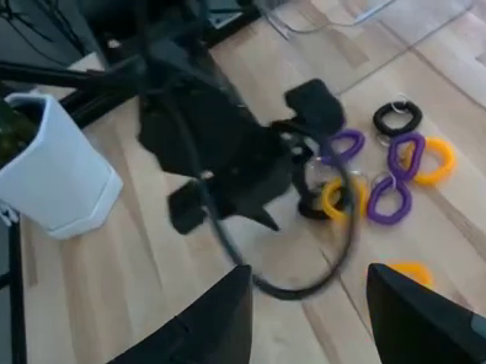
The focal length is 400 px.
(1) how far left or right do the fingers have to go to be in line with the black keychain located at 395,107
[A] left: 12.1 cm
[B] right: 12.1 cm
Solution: [B]
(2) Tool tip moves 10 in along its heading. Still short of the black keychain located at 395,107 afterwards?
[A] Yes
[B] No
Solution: [A]
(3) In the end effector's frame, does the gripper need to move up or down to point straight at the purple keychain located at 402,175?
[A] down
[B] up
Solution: [A]
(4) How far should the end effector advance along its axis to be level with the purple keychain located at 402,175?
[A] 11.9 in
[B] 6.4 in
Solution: [A]
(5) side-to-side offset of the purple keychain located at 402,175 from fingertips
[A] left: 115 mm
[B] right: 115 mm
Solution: [B]
